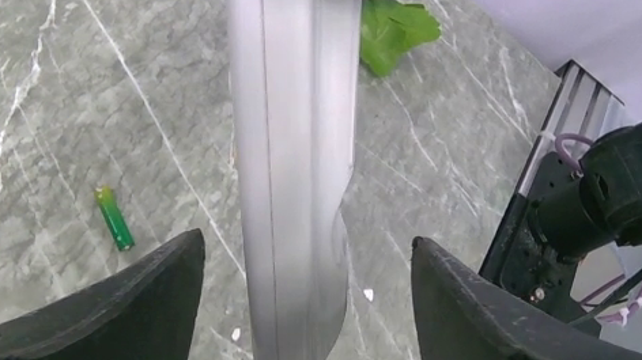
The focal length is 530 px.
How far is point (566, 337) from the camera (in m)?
0.082
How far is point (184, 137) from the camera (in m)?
0.392
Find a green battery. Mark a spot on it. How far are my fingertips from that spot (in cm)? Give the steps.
Where the fingertips would meet: at (307, 247), depth ≈ 14.9 cm
Green battery: at (105, 197), depth ≈ 33.6 cm
Ahead = object depth - fingertip depth = 33.6 - 14.9 = 18.7 cm
Right of the fingertips ≈ -13.6 cm
Down from the fingertips ≈ -0.9 cm
Straight-line distance = √(ahead² + right² + down²) = √(18.7² + (-13.6)² + (-0.9)²) = 23.1 cm
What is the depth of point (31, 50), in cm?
37.2
